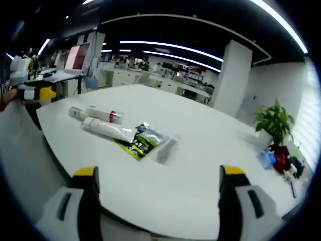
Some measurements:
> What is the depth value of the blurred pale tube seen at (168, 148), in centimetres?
about 27.8 centimetres
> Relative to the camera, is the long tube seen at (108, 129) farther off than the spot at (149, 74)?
no
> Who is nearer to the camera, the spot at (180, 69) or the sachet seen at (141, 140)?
the sachet seen at (141, 140)
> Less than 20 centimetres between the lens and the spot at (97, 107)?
no
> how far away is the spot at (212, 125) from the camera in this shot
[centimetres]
about 58.7 centimetres
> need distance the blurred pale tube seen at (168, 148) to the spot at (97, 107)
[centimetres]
about 40.2 centimetres
